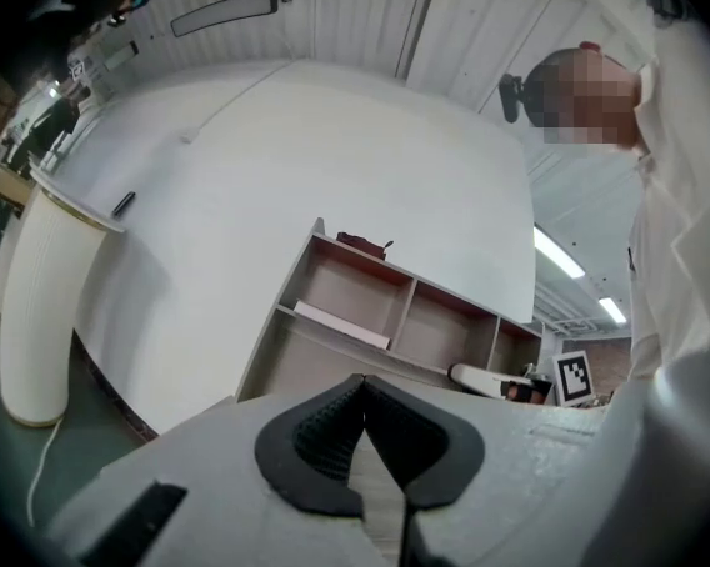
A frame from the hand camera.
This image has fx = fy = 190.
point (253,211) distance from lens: 65 cm
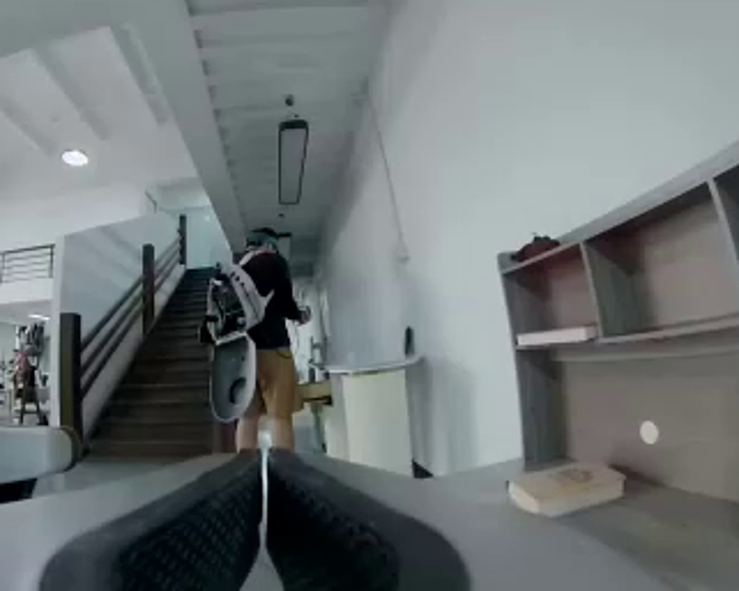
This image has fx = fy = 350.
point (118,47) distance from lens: 237 cm
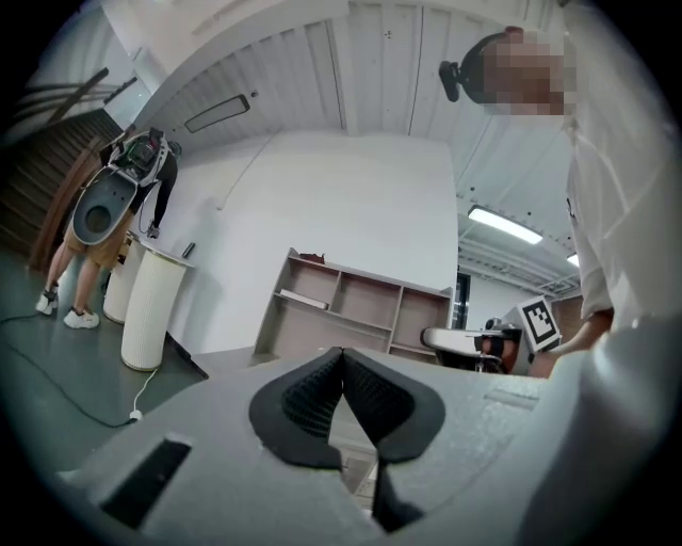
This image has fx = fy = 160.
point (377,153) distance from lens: 126 cm
